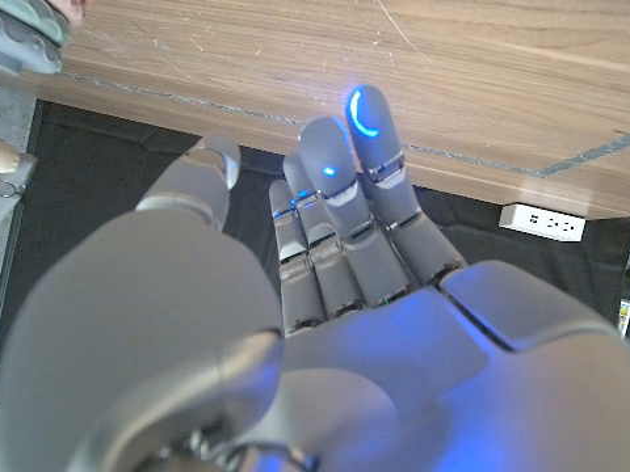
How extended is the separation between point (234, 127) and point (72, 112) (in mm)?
586

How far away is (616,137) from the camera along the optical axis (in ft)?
0.82

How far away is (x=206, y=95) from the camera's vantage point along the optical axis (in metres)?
0.47

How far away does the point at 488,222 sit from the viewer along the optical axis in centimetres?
64.3

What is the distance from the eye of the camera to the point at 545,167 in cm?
36.3

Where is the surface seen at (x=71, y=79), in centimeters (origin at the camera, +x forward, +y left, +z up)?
(58.9, 44.1, 26.3)

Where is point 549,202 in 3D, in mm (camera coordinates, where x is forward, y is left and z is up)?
(512, -441, 58)

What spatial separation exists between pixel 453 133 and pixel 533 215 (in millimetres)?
365

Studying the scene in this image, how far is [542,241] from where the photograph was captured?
24.10 inches

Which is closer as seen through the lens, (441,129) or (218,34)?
(218,34)

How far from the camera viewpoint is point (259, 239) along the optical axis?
0.76 metres

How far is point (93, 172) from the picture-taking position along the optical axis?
86.8 cm

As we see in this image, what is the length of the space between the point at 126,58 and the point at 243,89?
0.15m

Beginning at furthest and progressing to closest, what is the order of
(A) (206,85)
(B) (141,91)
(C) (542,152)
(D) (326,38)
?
1. (B) (141,91)
2. (A) (206,85)
3. (C) (542,152)
4. (D) (326,38)

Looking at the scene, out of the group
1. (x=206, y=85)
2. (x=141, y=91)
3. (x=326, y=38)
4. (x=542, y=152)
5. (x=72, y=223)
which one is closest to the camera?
(x=326, y=38)

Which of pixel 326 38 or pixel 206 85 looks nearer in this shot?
pixel 326 38

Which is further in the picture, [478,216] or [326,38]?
[478,216]

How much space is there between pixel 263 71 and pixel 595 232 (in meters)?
0.70

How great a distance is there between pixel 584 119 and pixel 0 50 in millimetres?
425

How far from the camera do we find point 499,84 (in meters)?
0.23

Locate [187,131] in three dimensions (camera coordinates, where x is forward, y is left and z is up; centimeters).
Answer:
(78.2, 31.7, 24.1)

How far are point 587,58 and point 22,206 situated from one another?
126.8 cm

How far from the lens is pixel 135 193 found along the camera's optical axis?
83.0 cm
